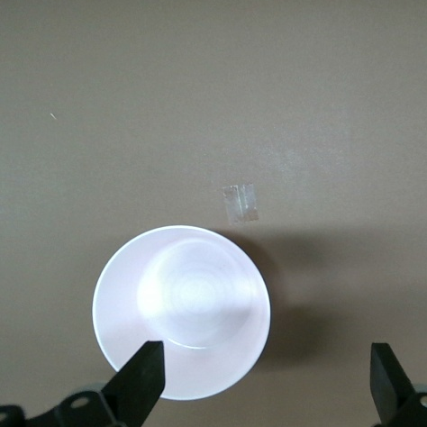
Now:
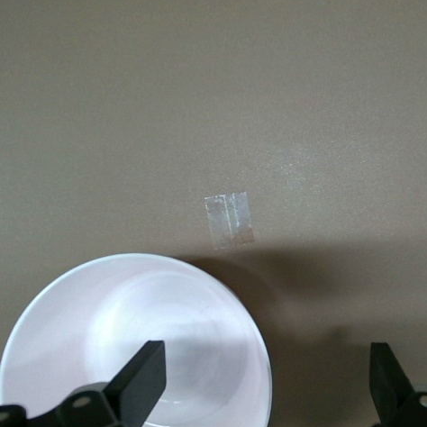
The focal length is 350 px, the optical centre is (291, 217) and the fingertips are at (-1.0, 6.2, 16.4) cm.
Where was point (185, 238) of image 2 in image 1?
[208, 215]
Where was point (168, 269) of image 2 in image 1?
[197, 238]
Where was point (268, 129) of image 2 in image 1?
[269, 136]
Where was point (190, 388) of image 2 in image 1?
[211, 322]
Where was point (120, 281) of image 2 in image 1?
[161, 246]
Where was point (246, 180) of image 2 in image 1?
[253, 175]
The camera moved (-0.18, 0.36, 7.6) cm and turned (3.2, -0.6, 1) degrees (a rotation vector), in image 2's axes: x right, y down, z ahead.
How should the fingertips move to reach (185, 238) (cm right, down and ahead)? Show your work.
In image 1: (208, 215)
Lens distortion: small
Corrected for the turn = (208, 215) rotated by (-3.2, 0.6, -1) degrees = (212, 236)
Parallax in x = 212 - 185 = 27 px
Pixels from centre = 212 - 291 = -79 px
Depth = (focal length × move right - pixels from centre × move ahead) / parallax = (350 × (-0.18) - (-79) × 7.6) / 27 = (-63 - (-600.4)) / 27 = 537.4 / 27 = 19.9 cm
Right of the camera = (x - centre x) × depth / focal length = (185 - 291) × 19.9 / 350 = -6.0 cm
Down from the camera = (y - centre y) × depth / focal length = (238 - 217) × 19.9 / 350 = 1.2 cm
Offset = (right, down, depth) - fingertips = (-6.0, 1.2, 19.9) - (-1.0, 6.2, 16.4) = (-5.0, -5.0, 3.5) cm
Is that point where the fingertips would close? no
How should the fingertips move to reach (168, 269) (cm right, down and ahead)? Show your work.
In image 1: (197, 238)
Lens distortion: small
Corrected for the turn = (197, 238) rotated by (-3.2, 0.6, -1) degrees = (201, 259)
Parallax in x = 201 - 168 = 33 px
Pixels from centre = 201 - 291 = -90 px
Depth = (focal length × move right - pixels from centre × move ahead) / parallax = (350 × (-0.18) - (-90) × 7.6) / 33 = (-63 - (-684)) / 33 = 621 / 33 = 18.8 cm
Right of the camera = (x - centre x) × depth / focal length = (168 - 291) × 18.8 / 350 = -6.6 cm
Down from the camera = (y - centre y) × depth / focal length = (269 - 217) × 18.8 / 350 = 2.8 cm
Offset = (right, down, depth) - fingertips = (-6.6, 2.8, 18.8) - (-1.0, 6.2, 16.4) = (-5.6, -3.4, 2.4) cm
Is that point where the fingertips would close? no
